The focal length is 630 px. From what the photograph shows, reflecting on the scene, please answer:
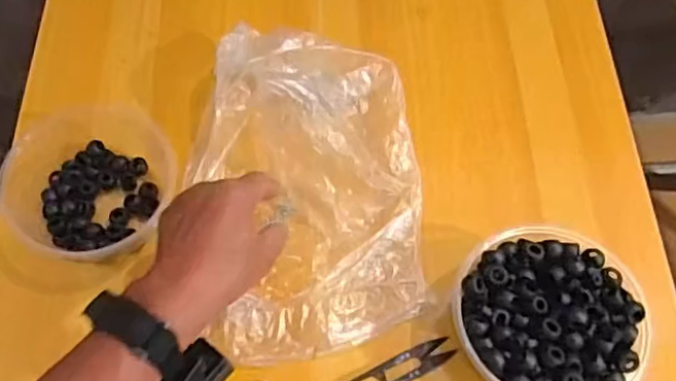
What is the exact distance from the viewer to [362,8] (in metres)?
0.684

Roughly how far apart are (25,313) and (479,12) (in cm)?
53.6

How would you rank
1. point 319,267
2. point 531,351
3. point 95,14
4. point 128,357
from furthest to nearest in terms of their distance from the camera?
point 95,14 > point 319,267 > point 531,351 > point 128,357

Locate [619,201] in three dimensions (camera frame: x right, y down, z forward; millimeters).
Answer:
(254, 10, 587)

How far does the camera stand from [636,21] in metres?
1.152

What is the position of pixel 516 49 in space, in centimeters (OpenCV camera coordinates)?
(18.2, -14.4, 66.6)

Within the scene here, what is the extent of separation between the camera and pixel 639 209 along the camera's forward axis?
582 millimetres

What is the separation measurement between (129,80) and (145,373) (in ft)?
1.152

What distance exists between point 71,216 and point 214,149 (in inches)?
5.48

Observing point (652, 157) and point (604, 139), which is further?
point (652, 157)

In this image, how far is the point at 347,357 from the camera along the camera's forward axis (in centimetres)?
50.6

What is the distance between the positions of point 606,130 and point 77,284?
20.11 inches

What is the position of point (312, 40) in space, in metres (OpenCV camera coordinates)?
(-0.024, -0.137, 0.582)

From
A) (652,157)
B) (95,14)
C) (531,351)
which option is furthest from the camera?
(652,157)

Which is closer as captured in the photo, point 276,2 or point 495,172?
point 495,172

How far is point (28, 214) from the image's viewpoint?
0.534 metres

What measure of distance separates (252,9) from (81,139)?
0.229m

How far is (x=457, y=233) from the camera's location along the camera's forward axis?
1.862 ft

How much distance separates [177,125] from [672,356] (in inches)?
18.78

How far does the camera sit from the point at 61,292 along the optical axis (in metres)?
0.517

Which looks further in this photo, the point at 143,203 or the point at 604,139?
the point at 604,139

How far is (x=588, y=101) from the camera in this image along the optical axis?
2.094ft

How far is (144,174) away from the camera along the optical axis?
57.3 centimetres
